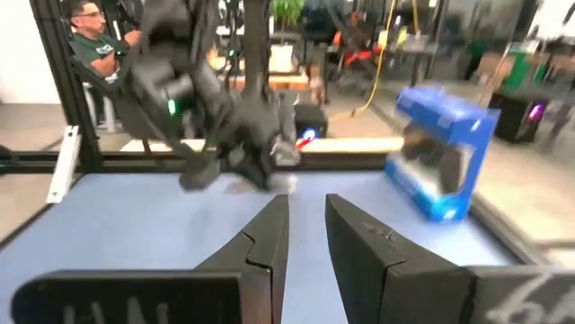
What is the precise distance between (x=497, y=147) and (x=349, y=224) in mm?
3448

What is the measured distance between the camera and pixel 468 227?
470 mm

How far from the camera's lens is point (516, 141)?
2837mm

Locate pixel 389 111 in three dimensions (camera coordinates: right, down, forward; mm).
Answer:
(1278, -611, 3591)

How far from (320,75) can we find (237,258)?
451.1cm

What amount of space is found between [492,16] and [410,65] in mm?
1337

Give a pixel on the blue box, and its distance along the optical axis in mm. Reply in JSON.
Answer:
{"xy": [440, 153], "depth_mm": 463}

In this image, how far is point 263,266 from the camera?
0.194 feet

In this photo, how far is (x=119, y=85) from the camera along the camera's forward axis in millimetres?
271

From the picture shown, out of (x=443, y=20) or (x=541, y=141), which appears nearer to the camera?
(x=541, y=141)

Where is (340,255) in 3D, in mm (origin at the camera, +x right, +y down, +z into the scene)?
(17, 29, 90)

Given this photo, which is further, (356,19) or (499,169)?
(356,19)

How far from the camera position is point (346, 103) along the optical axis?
381.4cm

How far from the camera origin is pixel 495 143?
291.1 centimetres

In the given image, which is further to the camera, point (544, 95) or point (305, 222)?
point (544, 95)

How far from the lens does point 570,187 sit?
218.0cm

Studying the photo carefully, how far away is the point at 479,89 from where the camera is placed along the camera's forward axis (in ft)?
14.320

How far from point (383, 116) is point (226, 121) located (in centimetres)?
333.4
